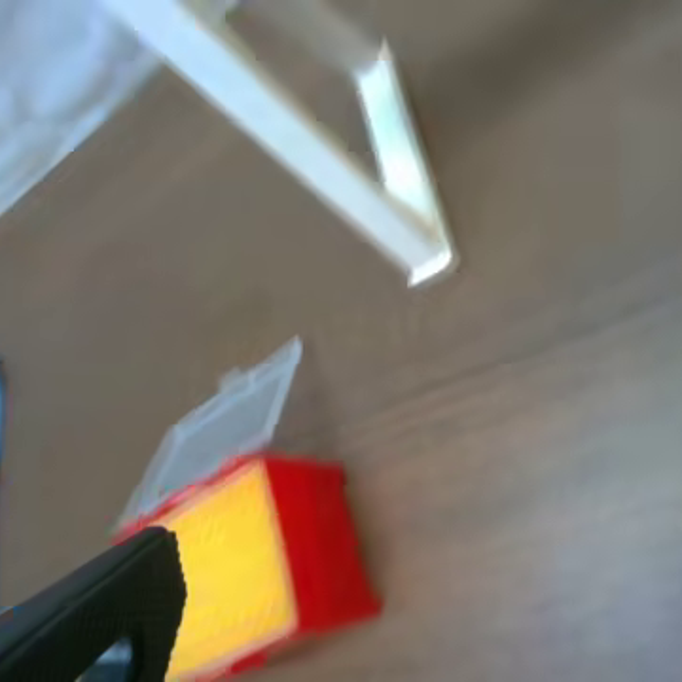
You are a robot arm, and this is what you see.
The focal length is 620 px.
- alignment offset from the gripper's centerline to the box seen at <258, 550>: 84mm left, 145mm down
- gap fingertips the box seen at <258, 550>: 214mm
